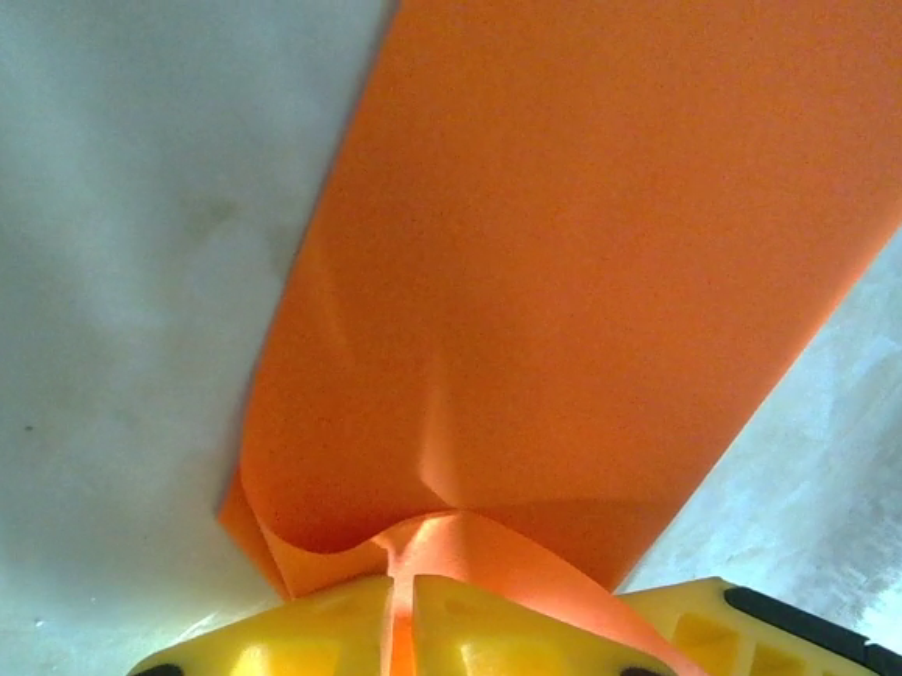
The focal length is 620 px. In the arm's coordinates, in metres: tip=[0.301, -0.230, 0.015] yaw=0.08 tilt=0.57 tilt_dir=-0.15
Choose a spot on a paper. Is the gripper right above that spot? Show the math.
Paper: pixel (561, 281)
Where the gripper would land: (395, 596)
Gap right in the image ≈ 0.025 m
Gap up in the image ≈ 0.047 m
Image right, in the arm's axes = (cos(yaw), sin(yaw)) = (cos(0.08), sin(0.08)) = (0.997, 0.080)
Image up, in the arm's axes = (-sin(yaw), cos(yaw)) = (-0.080, 0.997)
Move = gap right × image right + gap up × image up = 0.025 × (0.997, 0.080) + 0.047 × (-0.080, 0.997) = (0.021, 0.049) m
Target = tip + move = (0.301, -0.230) + (0.021, 0.049) = (0.322, -0.181) m
Length of the move = √(0.021² + 0.049²) = 0.053 m
Lined up (within 0.02 m)? 0.053 ≥ 0.02, so no
